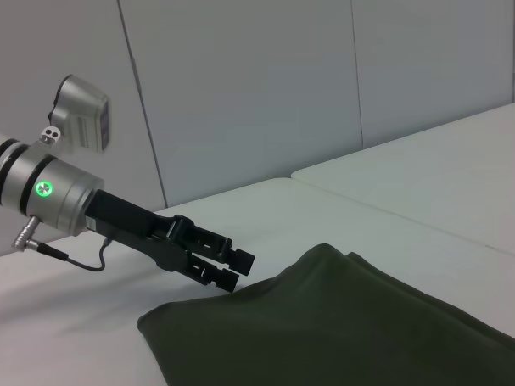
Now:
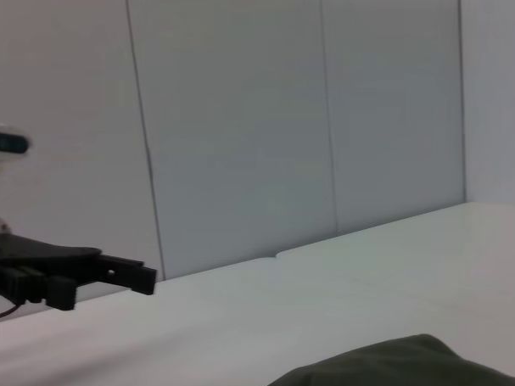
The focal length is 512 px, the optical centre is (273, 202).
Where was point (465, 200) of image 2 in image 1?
[513, 100]
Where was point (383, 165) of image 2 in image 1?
[416, 65]
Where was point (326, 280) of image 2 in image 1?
[341, 210]
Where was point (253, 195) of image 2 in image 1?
[262, 109]
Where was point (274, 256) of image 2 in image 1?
[289, 176]
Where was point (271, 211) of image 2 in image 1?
[283, 126]
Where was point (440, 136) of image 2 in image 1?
[487, 24]
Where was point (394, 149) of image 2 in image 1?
[431, 44]
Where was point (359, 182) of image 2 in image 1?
[387, 87]
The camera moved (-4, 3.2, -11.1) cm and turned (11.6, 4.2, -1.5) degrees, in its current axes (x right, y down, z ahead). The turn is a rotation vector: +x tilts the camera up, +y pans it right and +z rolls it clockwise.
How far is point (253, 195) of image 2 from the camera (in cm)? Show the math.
Match in image 1: (262, 109)
Lens distortion: small
Corrected for the turn = (262, 109) rotated by (-11.6, -4.2, 1.5) degrees = (226, 213)
Shift in x = 226 - 253 = -27 px
Pixels from centre = 226 - 273 = -47 px
Depth = (focal length × move right - pixels from centre × move ahead) / shift = (512 × (-4) - (-47) × (-11.1)) / (-27) = (-2048 - 521.7) / (-27) = -2569.7 / (-27) = 95.2 cm
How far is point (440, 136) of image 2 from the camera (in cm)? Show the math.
Match in image 1: (487, 24)
Lens distortion: small
Corrected for the turn = (487, 24) rotated by (-11.6, -4.2, 1.5) degrees = (438, 142)
Shift in y = 142 - 136 = 6 px, too small to triangulate
Estimated depth ≈ 121.1 cm
